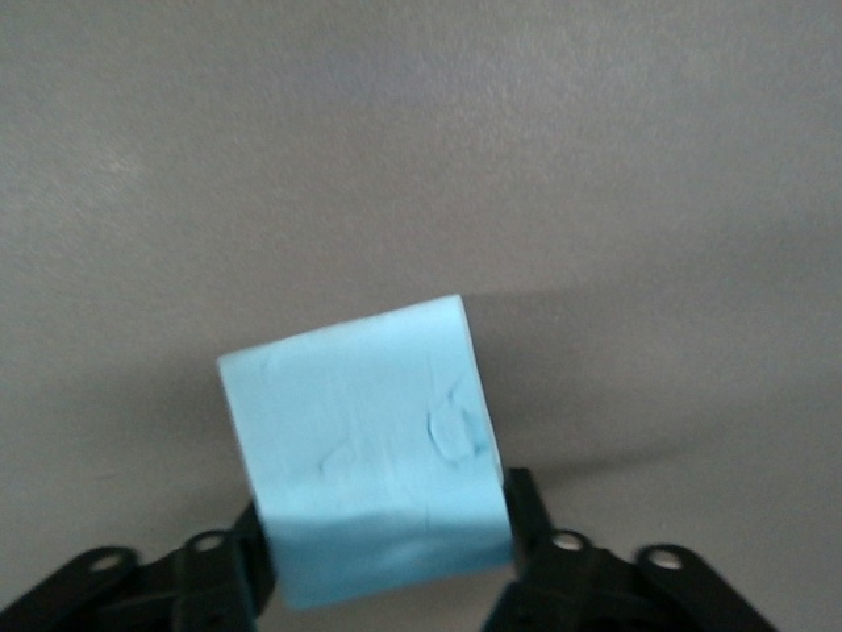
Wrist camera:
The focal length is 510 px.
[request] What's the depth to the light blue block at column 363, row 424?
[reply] Its depth is about 124 mm.
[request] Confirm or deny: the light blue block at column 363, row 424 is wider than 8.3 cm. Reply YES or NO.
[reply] NO
